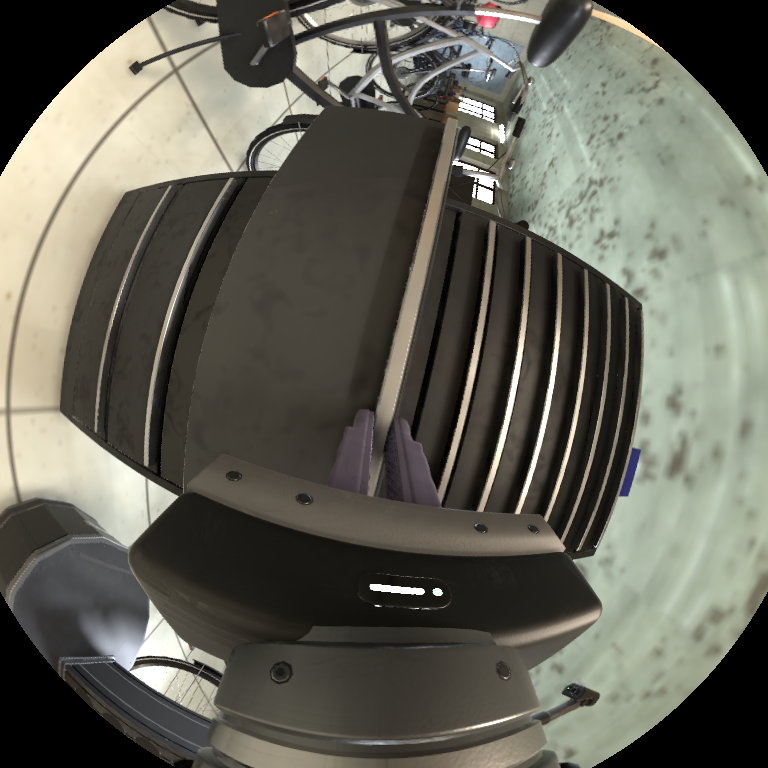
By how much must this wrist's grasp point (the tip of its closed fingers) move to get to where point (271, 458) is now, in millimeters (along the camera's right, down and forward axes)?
(-83, 25, 1)

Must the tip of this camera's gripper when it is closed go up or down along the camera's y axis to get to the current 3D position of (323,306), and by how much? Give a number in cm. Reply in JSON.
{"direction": "up", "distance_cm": 9.0}

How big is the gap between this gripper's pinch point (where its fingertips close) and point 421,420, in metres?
0.18

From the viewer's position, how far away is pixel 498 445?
0.34m

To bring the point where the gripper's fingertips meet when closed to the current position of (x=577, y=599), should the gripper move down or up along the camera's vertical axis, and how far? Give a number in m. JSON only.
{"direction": "down", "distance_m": 0.021}

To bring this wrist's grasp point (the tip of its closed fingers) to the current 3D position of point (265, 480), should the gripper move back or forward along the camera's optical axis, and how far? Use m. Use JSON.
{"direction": "back", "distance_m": 0.119}

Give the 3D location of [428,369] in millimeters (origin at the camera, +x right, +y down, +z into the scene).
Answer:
(65, -21, 378)

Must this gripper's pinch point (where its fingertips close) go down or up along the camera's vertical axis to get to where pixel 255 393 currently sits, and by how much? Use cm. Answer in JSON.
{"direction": "up", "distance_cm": 2.5}

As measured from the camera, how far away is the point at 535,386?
37.1 centimetres

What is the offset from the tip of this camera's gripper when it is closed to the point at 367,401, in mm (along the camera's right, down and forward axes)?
(-9, -19, 6)

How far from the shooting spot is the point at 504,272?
372mm

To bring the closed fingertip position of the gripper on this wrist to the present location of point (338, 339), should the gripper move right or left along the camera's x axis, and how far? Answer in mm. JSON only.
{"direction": "left", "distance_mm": 30}

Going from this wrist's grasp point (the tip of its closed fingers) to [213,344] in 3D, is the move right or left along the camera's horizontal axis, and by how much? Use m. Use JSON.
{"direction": "left", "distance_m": 0.136}

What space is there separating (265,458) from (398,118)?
15.30 inches

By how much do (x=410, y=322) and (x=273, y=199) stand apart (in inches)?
7.00

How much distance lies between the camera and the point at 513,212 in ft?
12.34

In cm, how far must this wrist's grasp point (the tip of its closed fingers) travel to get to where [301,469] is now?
6.8

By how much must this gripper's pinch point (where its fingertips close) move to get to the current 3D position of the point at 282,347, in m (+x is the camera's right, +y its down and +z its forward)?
(-0.073, -0.059, 0.003)

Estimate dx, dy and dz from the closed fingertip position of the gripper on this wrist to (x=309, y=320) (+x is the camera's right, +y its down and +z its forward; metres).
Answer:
(-0.053, -0.079, 0.005)

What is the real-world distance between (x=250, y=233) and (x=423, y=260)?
153mm
